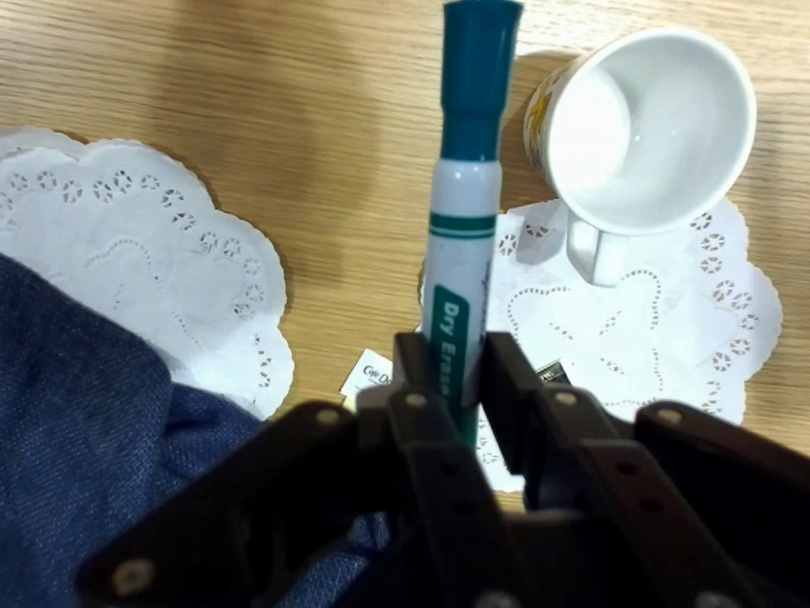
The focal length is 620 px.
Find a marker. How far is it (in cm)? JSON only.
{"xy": [467, 194], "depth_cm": 14.8}
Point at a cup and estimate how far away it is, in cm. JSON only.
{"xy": [647, 139], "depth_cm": 35.4}
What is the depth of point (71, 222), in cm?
39.3
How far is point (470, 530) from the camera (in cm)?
8.3
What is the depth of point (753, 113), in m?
0.280
